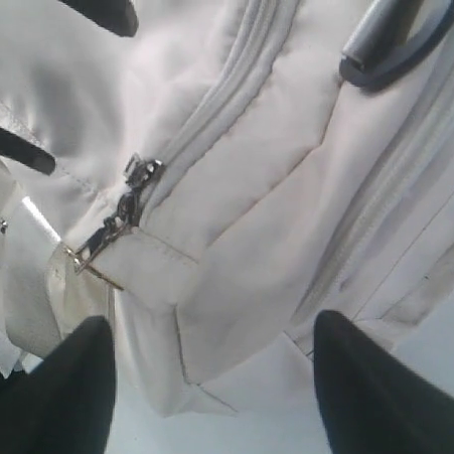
**Question:** How far sideways, vertically and forward or back is the bag at pixel (215, 443) from the tool tip? No need to be exact.
**Answer:** right by 1 cm, down by 17 cm, forward by 14 cm

